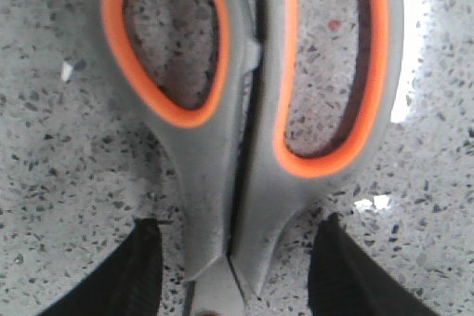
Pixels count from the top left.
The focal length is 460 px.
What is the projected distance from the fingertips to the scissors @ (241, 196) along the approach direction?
0.5 inches ahead.
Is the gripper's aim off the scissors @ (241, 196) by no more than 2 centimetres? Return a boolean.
true
